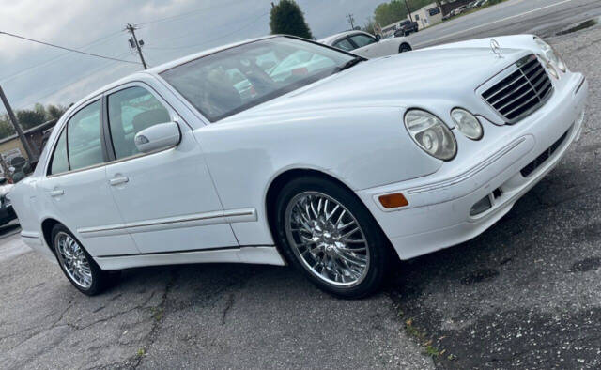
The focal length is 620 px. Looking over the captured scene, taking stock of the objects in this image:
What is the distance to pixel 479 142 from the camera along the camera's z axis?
304 cm

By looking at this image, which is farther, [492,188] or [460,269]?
[460,269]

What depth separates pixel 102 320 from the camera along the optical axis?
15.8 ft

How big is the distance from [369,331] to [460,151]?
3.32 feet

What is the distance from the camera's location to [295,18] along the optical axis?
54.0 metres

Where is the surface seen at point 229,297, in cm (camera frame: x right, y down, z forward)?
(-49, 78, 435)

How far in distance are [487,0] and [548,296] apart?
60.0 m

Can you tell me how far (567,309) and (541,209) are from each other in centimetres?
121

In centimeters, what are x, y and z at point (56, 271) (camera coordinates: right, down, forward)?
(-276, 98, 707)

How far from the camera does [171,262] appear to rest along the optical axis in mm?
4457

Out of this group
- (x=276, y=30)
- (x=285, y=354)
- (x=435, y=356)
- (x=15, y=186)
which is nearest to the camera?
(x=435, y=356)

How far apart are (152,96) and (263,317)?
1634 millimetres

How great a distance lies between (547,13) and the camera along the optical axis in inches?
584

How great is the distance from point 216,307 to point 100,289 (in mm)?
1745

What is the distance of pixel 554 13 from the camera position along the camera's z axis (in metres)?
14.3

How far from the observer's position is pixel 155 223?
169 inches

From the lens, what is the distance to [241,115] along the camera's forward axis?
3752mm

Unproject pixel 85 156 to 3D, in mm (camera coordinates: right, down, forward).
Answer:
(-1669, -223, 4859)

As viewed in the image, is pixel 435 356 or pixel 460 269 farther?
pixel 460 269

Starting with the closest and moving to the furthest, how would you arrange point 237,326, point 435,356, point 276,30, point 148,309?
point 435,356 → point 237,326 → point 148,309 → point 276,30

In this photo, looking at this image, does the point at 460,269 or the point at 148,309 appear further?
the point at 148,309

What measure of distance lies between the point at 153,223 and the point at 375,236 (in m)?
1.76

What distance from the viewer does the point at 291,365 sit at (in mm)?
3096
